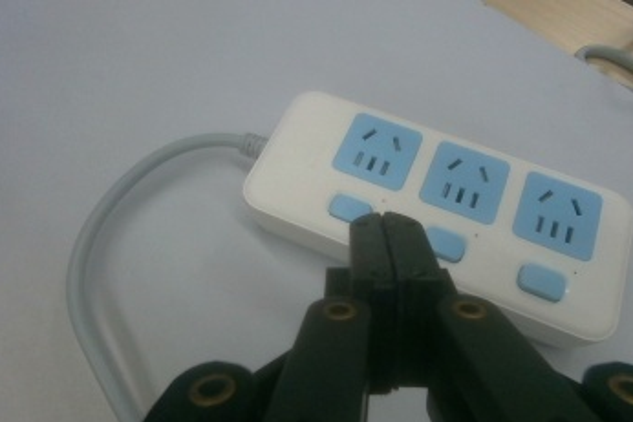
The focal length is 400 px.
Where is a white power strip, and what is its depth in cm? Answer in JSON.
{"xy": [529, 231], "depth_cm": 17.0}
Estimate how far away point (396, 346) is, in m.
0.08
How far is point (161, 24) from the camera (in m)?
0.26
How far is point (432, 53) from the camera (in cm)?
25.0
